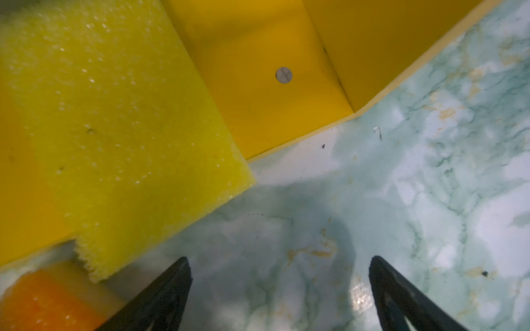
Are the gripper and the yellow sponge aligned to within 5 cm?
no
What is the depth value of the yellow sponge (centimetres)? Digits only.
7.5
